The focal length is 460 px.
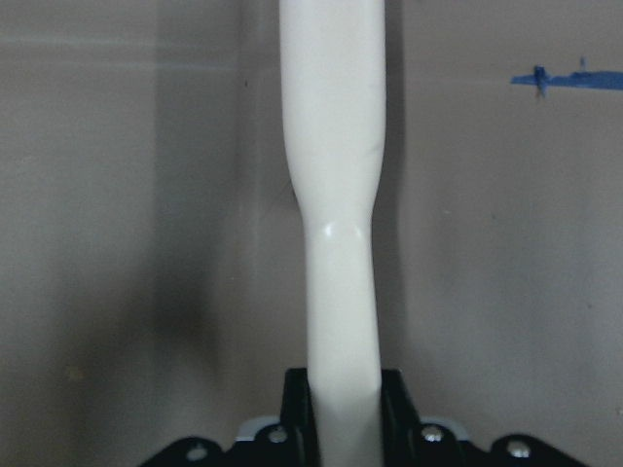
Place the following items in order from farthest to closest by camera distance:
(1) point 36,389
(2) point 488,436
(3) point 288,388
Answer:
(2) point 488,436, (1) point 36,389, (3) point 288,388

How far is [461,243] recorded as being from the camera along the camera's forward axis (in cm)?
20.3

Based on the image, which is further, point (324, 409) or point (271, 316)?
point (271, 316)

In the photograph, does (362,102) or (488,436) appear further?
(488,436)

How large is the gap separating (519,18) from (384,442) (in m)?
0.198

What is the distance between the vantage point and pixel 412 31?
0.203 m

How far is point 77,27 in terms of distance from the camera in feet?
0.617

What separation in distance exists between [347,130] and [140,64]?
0.102m

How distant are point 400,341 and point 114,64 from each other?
0.169 metres

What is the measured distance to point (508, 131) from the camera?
214 millimetres

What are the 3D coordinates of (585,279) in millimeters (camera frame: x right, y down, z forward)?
(124, 22, 213)

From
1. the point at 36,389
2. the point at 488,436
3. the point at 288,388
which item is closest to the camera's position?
the point at 288,388

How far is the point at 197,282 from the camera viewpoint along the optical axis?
192 mm

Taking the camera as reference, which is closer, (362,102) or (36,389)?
(362,102)

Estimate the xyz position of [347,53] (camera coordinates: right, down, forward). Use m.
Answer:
(0.009, -0.058, 0.146)

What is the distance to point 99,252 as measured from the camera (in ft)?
0.615

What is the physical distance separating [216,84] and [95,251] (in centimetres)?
8.6

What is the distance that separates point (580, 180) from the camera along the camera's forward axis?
220mm

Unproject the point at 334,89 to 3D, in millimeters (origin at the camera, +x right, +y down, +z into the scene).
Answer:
(5, -46, 146)

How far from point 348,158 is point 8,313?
14.9 centimetres

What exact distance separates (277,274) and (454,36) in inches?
5.25

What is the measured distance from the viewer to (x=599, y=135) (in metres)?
0.222

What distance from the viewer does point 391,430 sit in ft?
0.406
